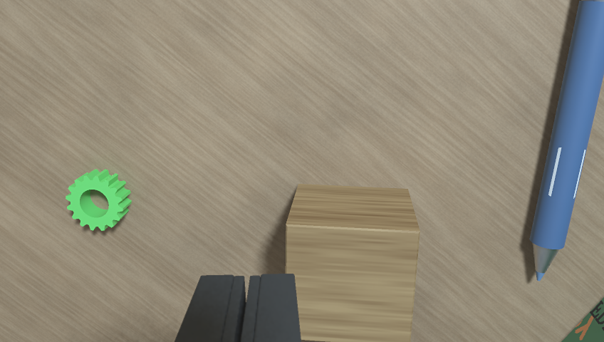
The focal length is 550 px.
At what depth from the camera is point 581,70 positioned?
22.3 centimetres

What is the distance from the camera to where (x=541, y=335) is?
0.275m

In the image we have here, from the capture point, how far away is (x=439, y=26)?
0.775 feet

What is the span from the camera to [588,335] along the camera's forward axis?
0.259 meters

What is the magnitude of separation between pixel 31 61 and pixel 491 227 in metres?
0.229

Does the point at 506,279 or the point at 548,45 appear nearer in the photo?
the point at 548,45

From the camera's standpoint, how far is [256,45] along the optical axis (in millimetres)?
246

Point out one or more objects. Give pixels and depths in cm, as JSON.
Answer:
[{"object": "block", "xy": [353, 262], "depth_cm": 21.6}, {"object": "gear", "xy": [87, 206], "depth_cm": 27.0}, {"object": "marker", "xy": [569, 135], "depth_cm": 23.1}]

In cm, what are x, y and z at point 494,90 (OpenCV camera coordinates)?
(8.5, -3.6, 24.2)

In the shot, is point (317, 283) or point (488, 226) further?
point (488, 226)

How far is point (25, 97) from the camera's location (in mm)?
263

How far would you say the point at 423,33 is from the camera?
0.780ft

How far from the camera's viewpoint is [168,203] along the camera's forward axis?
0.272m

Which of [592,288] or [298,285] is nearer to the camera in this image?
[298,285]

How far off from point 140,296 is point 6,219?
79 mm

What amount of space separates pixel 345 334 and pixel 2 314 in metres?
0.197

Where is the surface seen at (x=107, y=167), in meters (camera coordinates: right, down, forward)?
(-0.095, -0.002, 0.269)
